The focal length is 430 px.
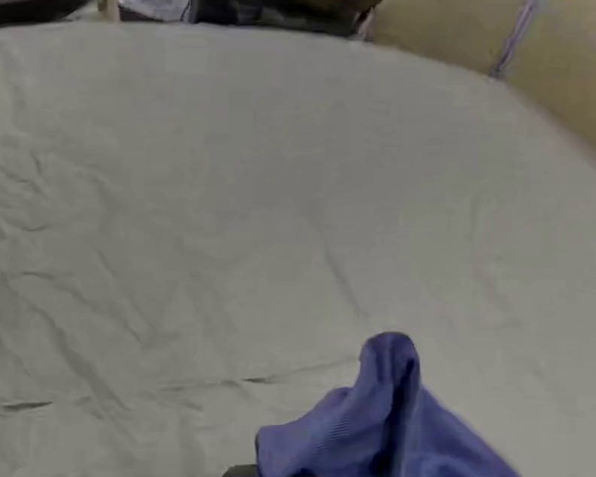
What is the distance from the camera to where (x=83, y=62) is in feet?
1.816

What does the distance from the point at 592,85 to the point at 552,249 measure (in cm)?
114.4

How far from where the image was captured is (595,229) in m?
0.618

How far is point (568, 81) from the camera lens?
4.319 ft

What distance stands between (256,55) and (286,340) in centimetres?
56.4

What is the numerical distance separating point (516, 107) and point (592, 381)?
0.824 m

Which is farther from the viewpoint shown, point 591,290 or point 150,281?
point 591,290

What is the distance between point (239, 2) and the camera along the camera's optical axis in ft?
4.739

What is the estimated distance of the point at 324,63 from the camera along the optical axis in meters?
0.764

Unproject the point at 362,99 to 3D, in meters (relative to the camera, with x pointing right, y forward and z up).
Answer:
(0.105, 0.675, 0.228)

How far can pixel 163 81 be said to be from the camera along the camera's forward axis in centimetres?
55.5

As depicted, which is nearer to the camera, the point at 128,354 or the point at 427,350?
the point at 128,354

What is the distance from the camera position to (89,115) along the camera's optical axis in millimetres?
453

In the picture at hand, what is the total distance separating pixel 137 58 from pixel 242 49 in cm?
19.3

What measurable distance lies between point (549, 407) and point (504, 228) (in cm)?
25.2

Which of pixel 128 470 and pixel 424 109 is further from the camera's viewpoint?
pixel 424 109

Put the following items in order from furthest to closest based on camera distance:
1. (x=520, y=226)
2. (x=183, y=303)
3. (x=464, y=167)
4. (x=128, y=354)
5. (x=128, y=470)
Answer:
(x=464, y=167) → (x=520, y=226) → (x=183, y=303) → (x=128, y=354) → (x=128, y=470)

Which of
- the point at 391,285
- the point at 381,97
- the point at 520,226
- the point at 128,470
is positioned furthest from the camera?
the point at 381,97

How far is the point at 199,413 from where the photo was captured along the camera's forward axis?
9.81 inches

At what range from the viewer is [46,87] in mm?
481

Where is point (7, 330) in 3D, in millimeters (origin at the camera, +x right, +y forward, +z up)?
(-200, 247, -59)

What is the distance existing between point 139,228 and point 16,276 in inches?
4.34

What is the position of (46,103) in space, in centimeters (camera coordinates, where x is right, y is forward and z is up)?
(-30.3, 45.3, 17.2)
